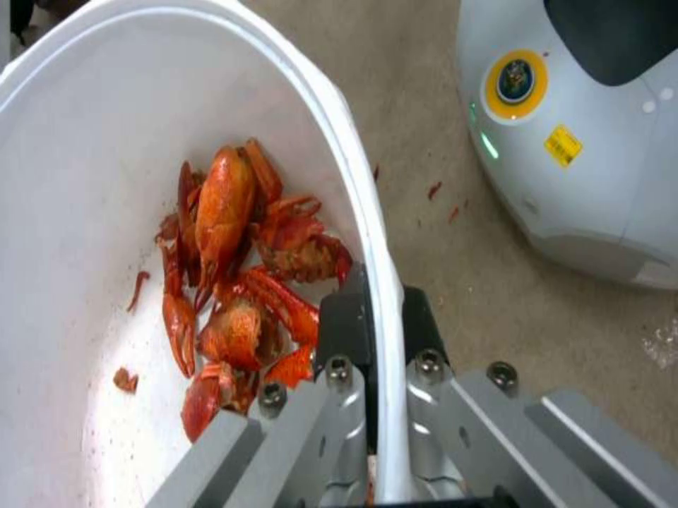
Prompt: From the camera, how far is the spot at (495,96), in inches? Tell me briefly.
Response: Approximately 20.8 inches.

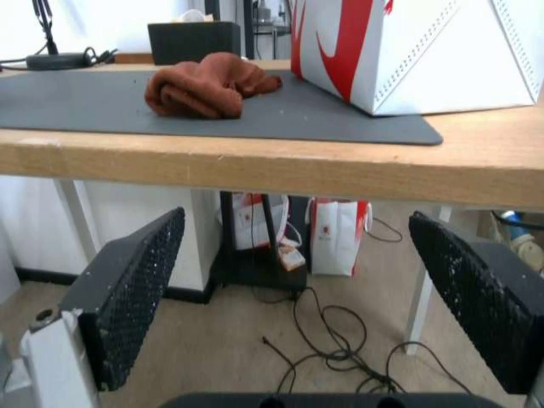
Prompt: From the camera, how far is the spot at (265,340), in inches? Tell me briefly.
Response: Approximately 41.7 inches.

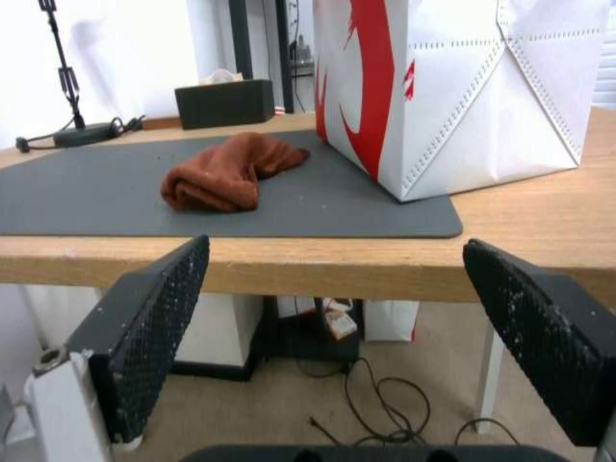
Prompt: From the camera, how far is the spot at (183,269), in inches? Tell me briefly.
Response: Approximately 3.9 inches.

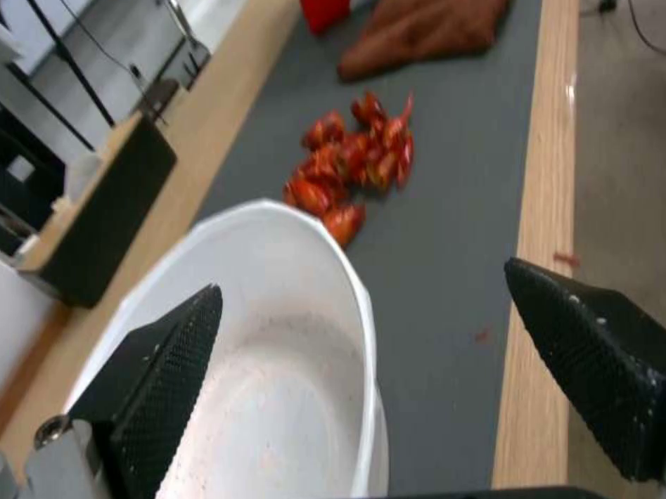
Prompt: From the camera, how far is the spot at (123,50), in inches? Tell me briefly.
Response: Approximately 82.1 inches.

